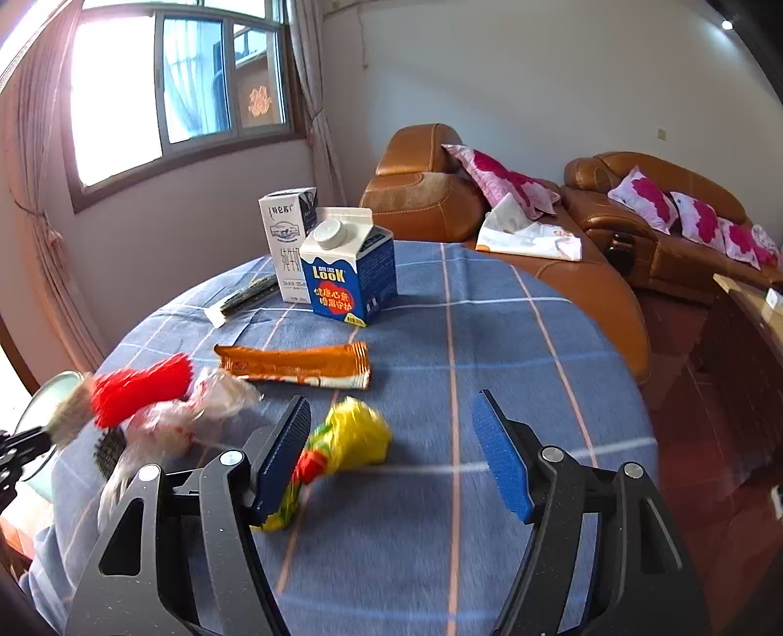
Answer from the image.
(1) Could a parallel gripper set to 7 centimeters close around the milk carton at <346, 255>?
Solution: Nope
